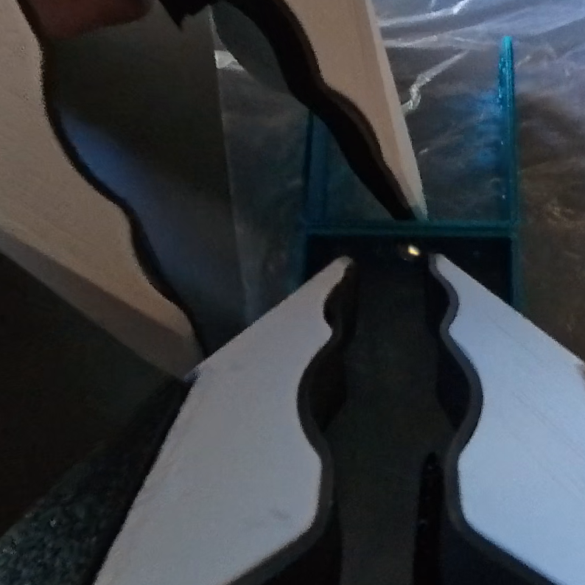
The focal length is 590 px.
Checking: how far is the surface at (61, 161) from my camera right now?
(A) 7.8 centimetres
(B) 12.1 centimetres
(B)
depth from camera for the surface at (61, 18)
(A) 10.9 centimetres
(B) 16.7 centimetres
(B)
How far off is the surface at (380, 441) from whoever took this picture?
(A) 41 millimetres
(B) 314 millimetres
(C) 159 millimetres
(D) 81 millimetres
(C)
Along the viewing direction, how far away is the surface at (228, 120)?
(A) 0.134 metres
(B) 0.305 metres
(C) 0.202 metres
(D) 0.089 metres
(C)
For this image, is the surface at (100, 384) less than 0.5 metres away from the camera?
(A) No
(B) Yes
(B)
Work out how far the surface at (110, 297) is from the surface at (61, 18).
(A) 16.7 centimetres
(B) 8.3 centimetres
(B)
